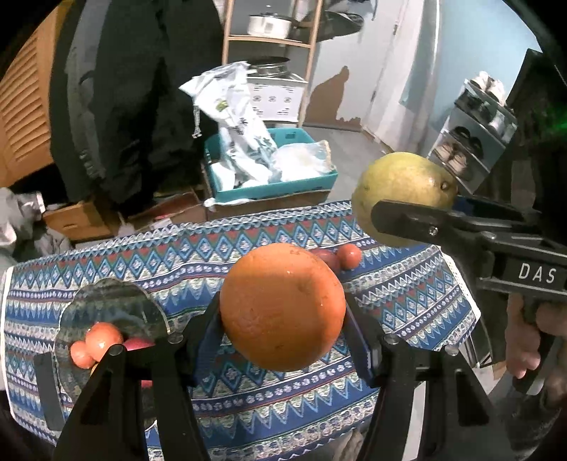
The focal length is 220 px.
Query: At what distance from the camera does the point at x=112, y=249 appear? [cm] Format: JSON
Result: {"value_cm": 32.0}
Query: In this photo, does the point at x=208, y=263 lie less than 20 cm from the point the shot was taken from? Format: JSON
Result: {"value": false}
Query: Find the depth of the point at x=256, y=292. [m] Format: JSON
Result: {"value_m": 0.085}
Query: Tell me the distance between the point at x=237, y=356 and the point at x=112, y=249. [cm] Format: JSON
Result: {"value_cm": 30.2}
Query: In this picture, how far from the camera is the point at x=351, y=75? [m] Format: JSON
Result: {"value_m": 1.265}
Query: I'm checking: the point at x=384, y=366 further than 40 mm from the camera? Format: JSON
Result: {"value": true}
